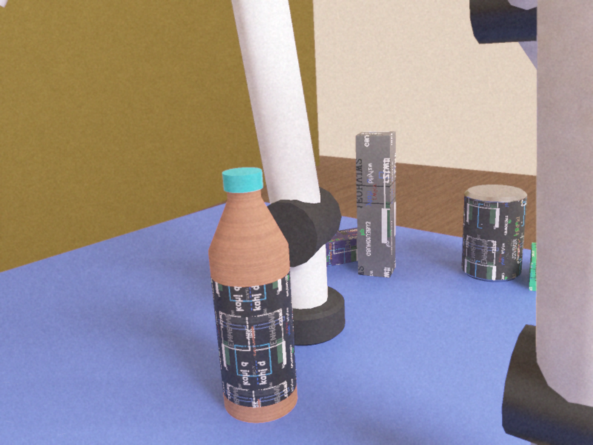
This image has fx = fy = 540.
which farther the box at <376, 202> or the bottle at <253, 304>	the box
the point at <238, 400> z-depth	43.9 centimetres
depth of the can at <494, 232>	65.6 centimetres
